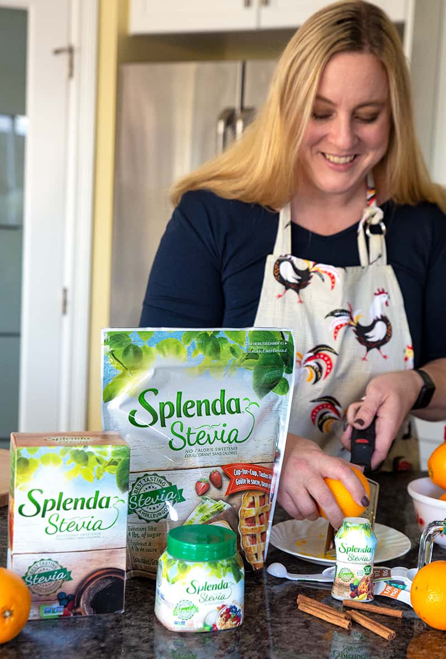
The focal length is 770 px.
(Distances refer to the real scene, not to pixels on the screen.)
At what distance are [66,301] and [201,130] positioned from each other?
31.3 inches

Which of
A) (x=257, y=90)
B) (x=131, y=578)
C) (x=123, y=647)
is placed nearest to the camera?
(x=123, y=647)

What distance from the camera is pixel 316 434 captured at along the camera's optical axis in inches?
54.9

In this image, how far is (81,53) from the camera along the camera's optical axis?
109 inches

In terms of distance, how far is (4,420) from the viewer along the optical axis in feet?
9.34

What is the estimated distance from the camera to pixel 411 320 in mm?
1485

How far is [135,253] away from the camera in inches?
106

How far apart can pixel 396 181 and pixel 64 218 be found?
1598mm

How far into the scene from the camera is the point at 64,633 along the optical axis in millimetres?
700

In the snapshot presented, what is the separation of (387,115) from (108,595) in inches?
39.9

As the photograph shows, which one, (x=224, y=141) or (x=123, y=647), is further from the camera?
(x=224, y=141)

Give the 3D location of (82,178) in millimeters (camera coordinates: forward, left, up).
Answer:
(2795, 510, 549)

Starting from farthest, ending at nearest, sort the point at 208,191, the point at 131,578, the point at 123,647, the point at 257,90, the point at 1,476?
the point at 257,90, the point at 208,191, the point at 1,476, the point at 131,578, the point at 123,647

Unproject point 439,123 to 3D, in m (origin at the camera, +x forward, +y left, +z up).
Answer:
(2.47, -0.69, 0.66)

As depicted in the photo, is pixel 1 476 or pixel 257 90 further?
pixel 257 90

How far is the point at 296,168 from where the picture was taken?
56.6 inches

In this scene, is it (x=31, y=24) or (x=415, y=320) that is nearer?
(x=415, y=320)

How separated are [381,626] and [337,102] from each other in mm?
888

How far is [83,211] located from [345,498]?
2.12 metres

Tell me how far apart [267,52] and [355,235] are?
1613mm

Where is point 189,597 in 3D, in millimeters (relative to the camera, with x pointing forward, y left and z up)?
(694, 30, -242)

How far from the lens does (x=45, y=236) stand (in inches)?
110

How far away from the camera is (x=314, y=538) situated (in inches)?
38.6
